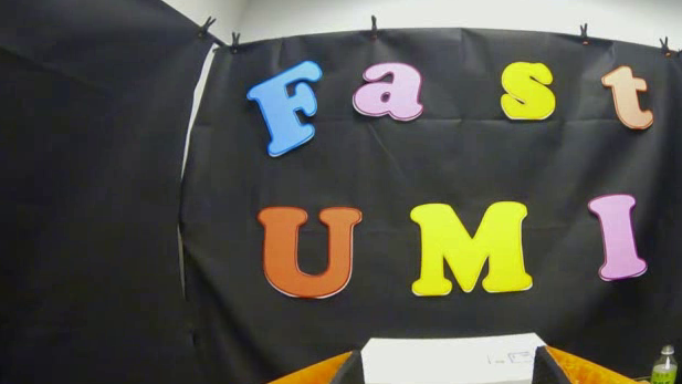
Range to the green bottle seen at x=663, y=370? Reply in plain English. Looking through the camera, the green bottle seen at x=663, y=370 is about 16.1 inches away.
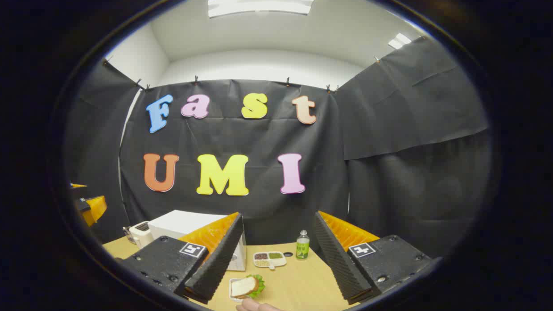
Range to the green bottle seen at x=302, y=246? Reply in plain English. Looking through the camera, the green bottle seen at x=302, y=246 is about 21.6 inches away.
